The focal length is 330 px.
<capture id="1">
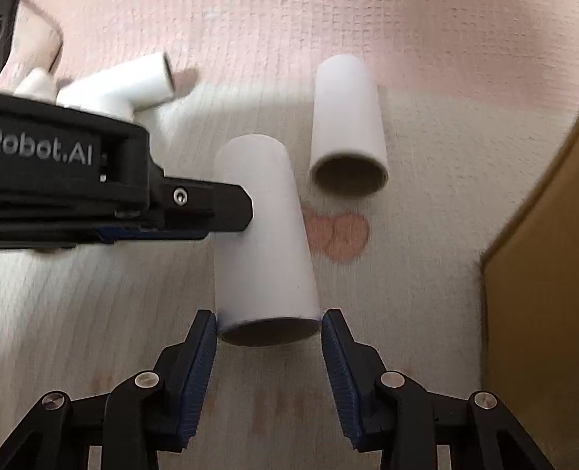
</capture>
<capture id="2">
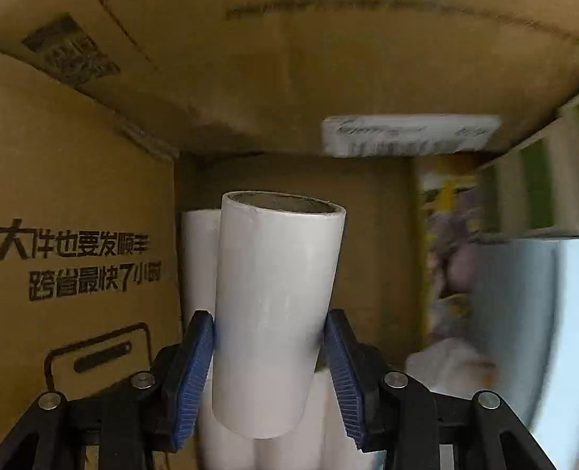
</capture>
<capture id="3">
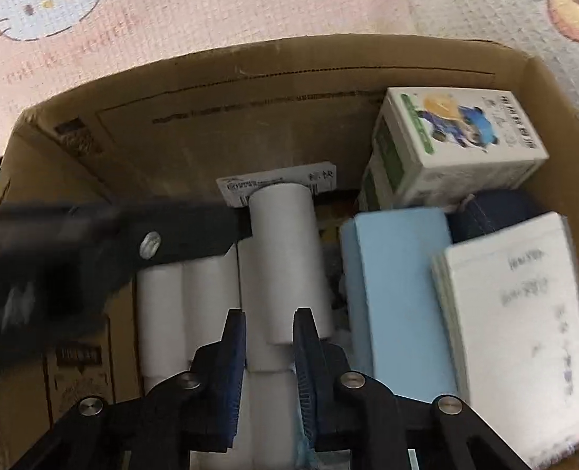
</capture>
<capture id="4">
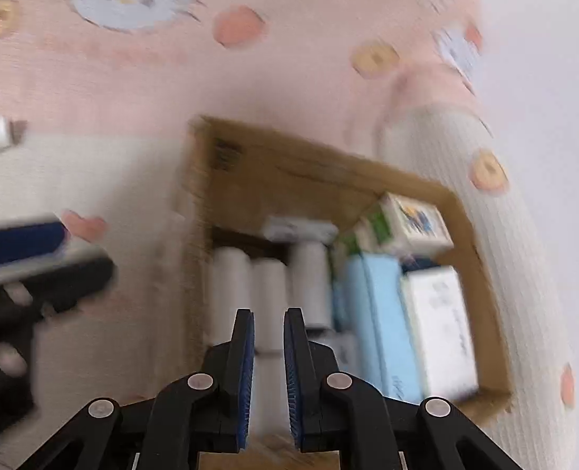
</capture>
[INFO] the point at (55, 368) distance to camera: 238 mm.
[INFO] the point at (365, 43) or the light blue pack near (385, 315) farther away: The point at (365, 43).
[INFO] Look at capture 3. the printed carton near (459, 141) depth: 151 mm.
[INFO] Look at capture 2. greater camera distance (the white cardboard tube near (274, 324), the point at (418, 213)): The point at (418, 213).
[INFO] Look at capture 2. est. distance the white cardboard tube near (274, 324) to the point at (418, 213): 129 mm.
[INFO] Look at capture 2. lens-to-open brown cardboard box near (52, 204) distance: 96 mm.
